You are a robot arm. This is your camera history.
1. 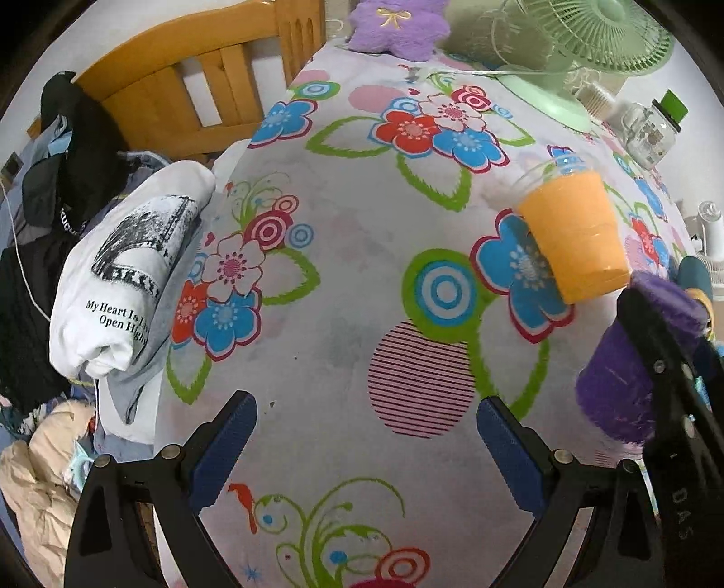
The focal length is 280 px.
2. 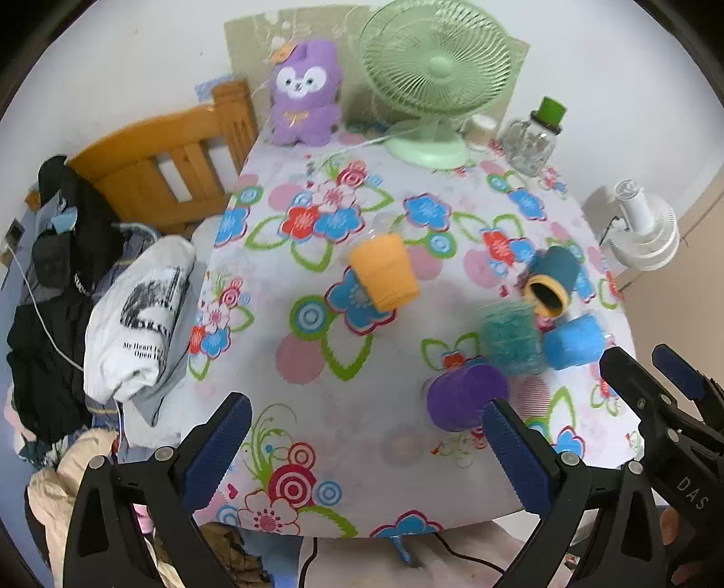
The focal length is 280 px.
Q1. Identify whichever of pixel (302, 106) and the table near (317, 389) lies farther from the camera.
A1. Pixel (302, 106).

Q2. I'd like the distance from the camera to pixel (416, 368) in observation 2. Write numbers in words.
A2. Thirty-one centimetres.

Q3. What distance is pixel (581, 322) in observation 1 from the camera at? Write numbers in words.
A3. Fifteen centimetres.

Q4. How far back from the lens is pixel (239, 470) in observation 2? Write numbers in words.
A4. Twenty-five centimetres.

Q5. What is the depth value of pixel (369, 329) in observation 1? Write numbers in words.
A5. Fourteen centimetres.

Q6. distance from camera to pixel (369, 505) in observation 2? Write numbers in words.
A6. Twenty-four centimetres.

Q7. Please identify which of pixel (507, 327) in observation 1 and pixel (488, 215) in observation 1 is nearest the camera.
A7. Pixel (507, 327) in observation 1.

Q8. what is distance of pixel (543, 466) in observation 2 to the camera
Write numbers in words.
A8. Six centimetres.

